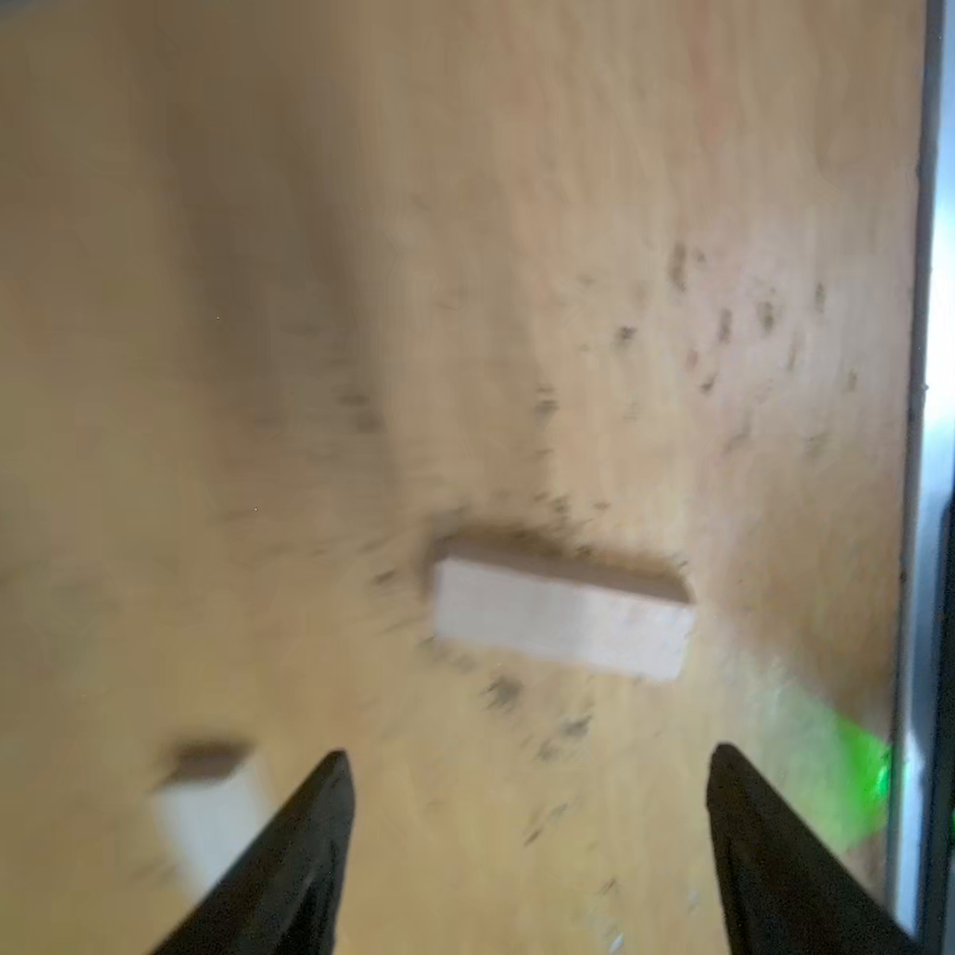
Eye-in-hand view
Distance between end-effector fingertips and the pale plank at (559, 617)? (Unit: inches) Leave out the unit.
2.3
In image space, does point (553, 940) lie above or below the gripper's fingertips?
below
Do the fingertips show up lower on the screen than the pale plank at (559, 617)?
yes
